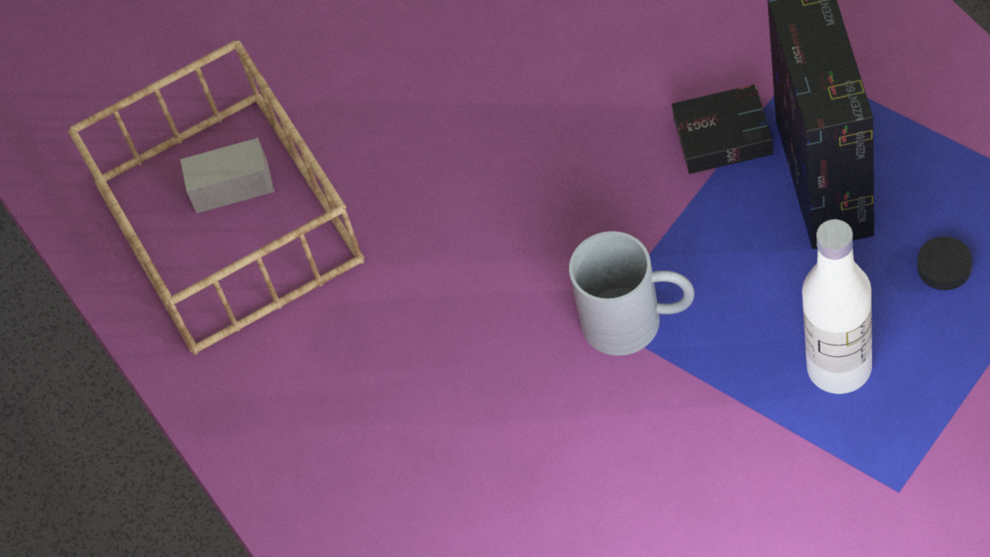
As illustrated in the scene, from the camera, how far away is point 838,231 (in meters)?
2.02

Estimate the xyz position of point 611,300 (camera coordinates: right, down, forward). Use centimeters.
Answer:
(10.6, 2.0, 217.1)

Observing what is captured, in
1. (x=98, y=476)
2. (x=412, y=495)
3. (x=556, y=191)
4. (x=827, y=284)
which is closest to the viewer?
(x=827, y=284)

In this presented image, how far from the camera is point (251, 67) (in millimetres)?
2367

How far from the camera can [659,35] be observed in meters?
2.44

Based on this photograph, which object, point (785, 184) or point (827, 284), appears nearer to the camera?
point (827, 284)

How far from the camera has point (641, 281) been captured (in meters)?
2.18

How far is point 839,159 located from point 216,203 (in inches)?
25.21

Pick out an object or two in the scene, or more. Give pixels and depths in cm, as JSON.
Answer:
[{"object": "bottle", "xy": [837, 314], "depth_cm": 208.3}, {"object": "block", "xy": [227, 175], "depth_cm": 237.7}]

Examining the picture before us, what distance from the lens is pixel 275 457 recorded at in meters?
2.25

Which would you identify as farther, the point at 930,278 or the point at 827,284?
the point at 930,278

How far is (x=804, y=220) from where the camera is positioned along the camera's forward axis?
2.30 m

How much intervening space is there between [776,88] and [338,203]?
0.43 meters

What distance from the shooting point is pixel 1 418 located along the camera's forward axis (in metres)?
3.21

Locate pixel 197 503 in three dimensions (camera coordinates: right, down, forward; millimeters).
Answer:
(-386, 292, 3102)

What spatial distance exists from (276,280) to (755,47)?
21.18 inches

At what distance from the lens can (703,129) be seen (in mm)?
2343

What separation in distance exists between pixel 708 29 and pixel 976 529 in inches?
24.09
